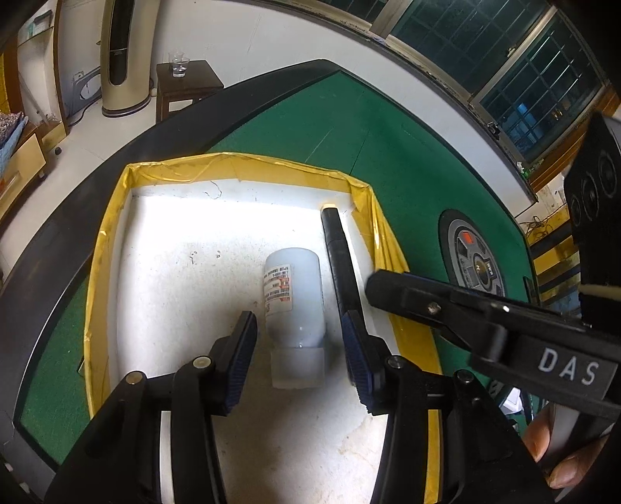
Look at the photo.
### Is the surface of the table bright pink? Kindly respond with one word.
No

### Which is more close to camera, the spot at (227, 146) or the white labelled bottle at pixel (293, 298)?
The white labelled bottle at pixel (293, 298).

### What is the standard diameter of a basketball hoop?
18 inches (about 46 centimetres)

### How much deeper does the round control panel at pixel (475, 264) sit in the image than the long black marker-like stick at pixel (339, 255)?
Approx. 13.0cm.

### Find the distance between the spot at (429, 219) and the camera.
Approx. 27.5cm.

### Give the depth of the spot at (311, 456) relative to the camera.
Approx. 10.2cm.

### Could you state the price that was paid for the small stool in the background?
The price of the stool cannot be determined from the photo.

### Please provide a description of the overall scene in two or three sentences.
A shallow white box edged with yellow tape rests on a green table with a dark border, and it holds a pale bottle and a long black stick. Black gripper parts extend into the foreground, and part of a hand is visible at the right. The room beyond has a light floor, a small dark stool and windows.

